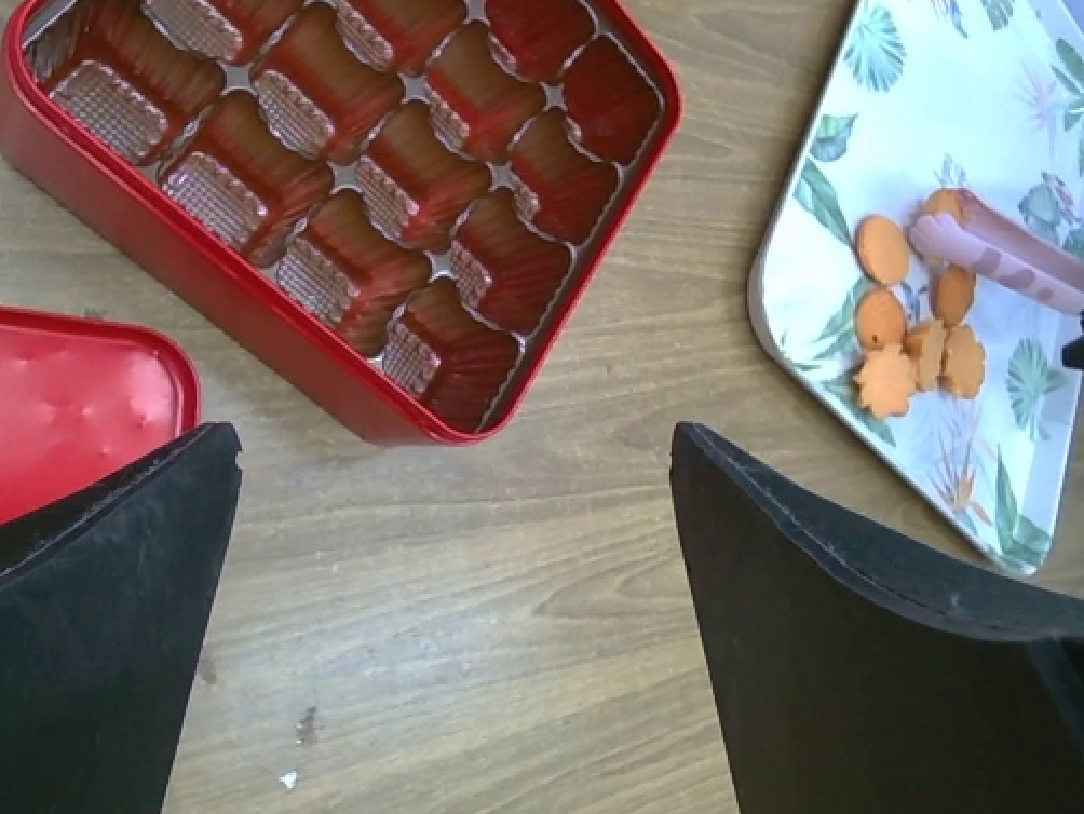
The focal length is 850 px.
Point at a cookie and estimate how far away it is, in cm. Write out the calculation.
Position in the image: (879, 240)
Endpoints: (867, 220), (898, 281)
Size in the image = sqrt((898 - 867)^2 + (281 - 220)^2) = 68 px
Physical size: about 4.1 cm
Depth = focal length * physical size / size in the image = 850 * 4.1 / 68 = 51.2 cm
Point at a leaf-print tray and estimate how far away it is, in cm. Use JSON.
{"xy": [966, 78], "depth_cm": 58.0}
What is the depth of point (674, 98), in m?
0.344
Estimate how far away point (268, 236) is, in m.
0.289
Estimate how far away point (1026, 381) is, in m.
0.574
